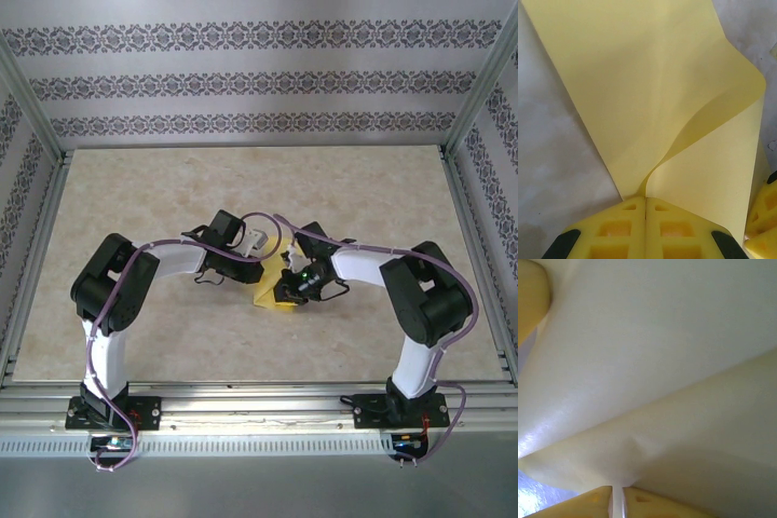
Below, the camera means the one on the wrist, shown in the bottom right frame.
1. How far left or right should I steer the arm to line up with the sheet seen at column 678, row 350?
1.4cm right.
